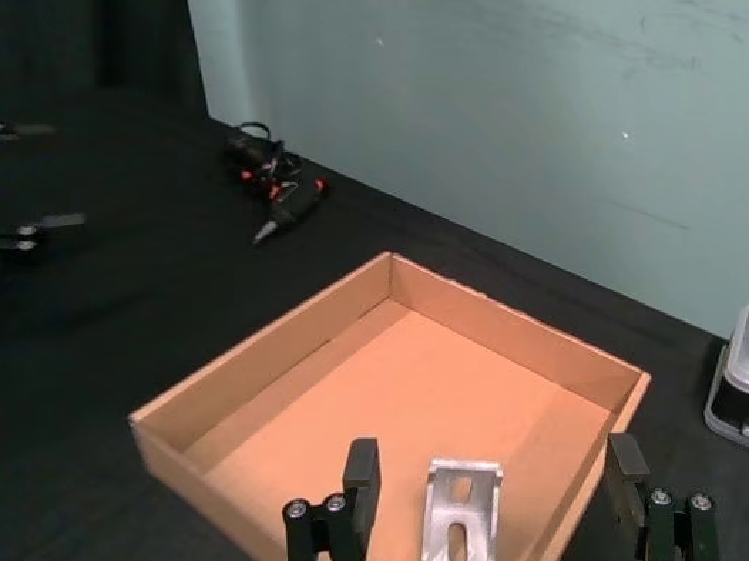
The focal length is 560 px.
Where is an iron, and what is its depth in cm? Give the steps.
Pixel: (462, 516)
Endpoints: (424, 517), (495, 523)
Size in the image = sqrt((495 - 424)^2 + (523 - 517)^2) = 71 px
Physical size: about 3.4 cm
Distance from the camera = focal length * physical size / size in the image = 560 * 3.4 / 71 = 26.8 cm
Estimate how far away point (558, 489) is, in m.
0.306
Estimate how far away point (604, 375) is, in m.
0.350
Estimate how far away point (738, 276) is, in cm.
67.3
